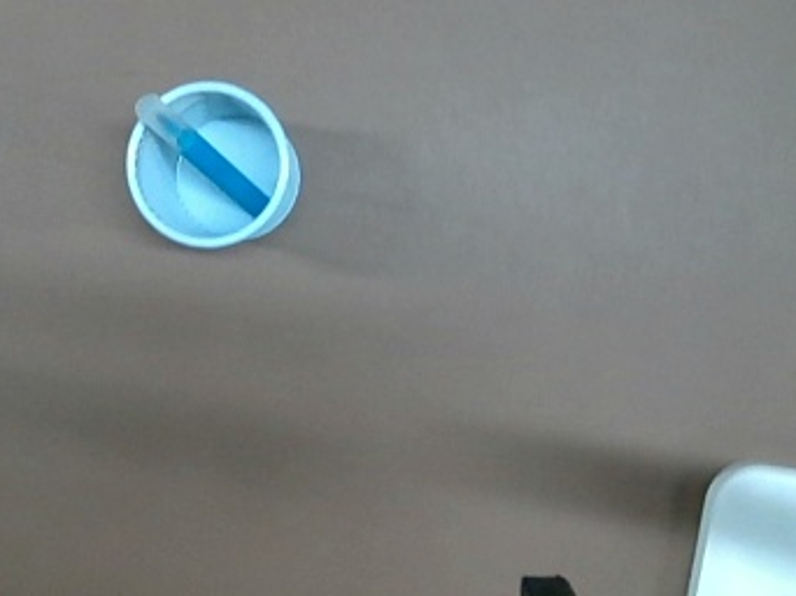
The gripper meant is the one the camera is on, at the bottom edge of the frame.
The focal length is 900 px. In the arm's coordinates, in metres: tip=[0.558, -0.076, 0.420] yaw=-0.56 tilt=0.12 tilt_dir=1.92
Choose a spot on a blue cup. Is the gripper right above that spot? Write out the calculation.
Blue cup: pixel (157, 201)
Where the gripper would land: (356, 329)
Error right in the picture: about -0.112 m
Error up in the picture: about 0.083 m
Picture right, in the arm's axes = (cos(yaw), sin(yaw)) = (cos(-0.56), sin(-0.56)) = (0.847, -0.531)
Picture up, in the arm's axes = (-sin(yaw), cos(yaw)) = (0.531, 0.847)
Move = error right * picture right + error up * picture up = -0.112 * (0.847, -0.531) + 0.083 * (0.531, 0.847) = (-0.051, 0.130) m
New position = tip + move = (0.558, -0.076) + (-0.051, 0.130) = (0.507, 0.054) m
Length of the move = sqrt((-0.051)^2 + 0.130^2) = 0.140 m
Lined up (within 0.02 m)? 0.140 >= 0.02, so no
